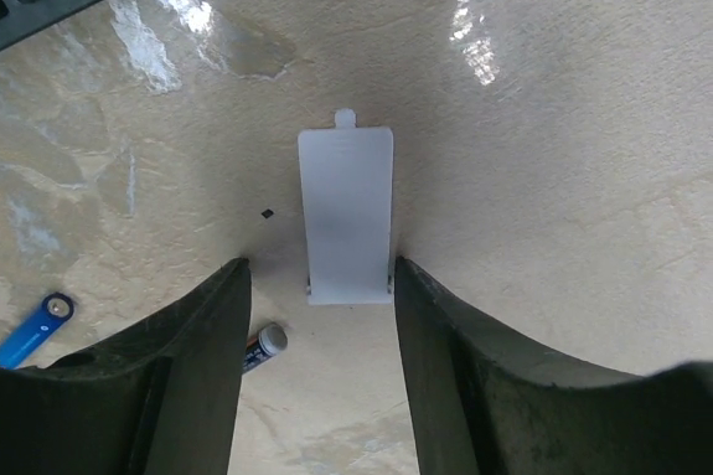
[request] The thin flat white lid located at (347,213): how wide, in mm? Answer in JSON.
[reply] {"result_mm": 25}
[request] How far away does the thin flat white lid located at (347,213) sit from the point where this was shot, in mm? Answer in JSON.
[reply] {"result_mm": 138}
